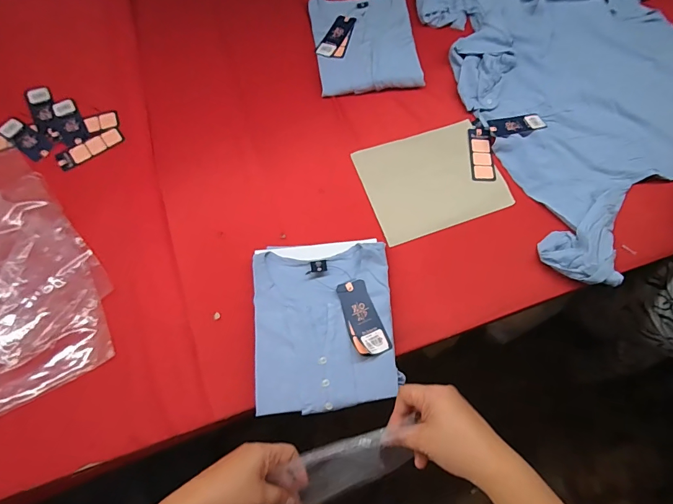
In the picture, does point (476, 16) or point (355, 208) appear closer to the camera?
point (355, 208)

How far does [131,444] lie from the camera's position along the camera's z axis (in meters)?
0.566

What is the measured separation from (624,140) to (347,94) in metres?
0.569

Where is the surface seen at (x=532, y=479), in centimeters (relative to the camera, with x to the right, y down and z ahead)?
(19.1, 22.1, 35.1)

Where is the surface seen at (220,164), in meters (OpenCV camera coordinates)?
(-0.217, -0.167, 0.752)

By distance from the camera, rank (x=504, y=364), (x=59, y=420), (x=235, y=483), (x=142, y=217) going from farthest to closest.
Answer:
(x=504, y=364)
(x=142, y=217)
(x=59, y=420)
(x=235, y=483)

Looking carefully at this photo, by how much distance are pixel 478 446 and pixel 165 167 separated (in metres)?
0.700

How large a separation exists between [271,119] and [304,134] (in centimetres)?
7.5

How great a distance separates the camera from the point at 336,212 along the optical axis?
27.43 inches

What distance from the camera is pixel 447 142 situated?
0.722m

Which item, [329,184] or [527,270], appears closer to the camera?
[527,270]

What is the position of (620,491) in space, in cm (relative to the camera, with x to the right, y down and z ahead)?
(98.4, 83.1, 122.1)

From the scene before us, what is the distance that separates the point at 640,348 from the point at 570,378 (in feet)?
0.902

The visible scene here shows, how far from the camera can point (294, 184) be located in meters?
0.727

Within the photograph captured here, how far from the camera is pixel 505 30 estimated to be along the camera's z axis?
792mm

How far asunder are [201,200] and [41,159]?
13.03 inches

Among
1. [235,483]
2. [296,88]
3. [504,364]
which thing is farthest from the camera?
[504,364]

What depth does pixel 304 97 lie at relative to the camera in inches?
31.09

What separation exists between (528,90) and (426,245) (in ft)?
1.381

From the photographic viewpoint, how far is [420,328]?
0.611 meters

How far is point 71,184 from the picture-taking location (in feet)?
2.501

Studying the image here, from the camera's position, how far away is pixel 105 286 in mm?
665

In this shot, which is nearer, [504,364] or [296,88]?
[296,88]
